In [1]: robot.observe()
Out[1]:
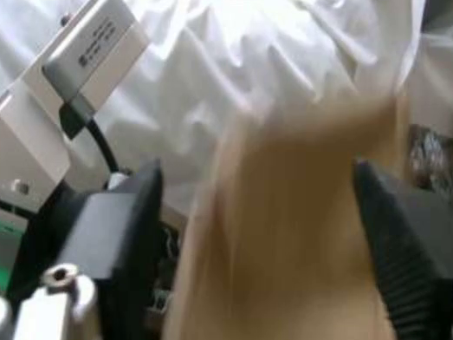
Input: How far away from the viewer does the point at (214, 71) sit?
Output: 529 mm
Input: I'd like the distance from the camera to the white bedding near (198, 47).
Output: 525 mm
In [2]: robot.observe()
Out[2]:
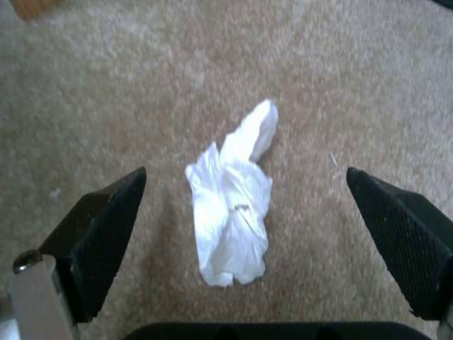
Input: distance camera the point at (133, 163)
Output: 160 mm
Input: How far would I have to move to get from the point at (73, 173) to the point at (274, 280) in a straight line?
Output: 141 mm
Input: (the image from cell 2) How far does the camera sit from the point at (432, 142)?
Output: 200 mm
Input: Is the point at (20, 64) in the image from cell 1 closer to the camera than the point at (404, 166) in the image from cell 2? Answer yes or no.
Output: no
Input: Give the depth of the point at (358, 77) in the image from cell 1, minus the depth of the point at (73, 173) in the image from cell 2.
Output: 425 mm
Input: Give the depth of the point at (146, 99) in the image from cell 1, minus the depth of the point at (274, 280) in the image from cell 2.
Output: 357 mm
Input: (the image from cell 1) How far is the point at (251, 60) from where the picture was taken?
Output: 549 mm
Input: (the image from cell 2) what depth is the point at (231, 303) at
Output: 133 mm
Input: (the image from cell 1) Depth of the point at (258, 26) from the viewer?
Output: 562 mm
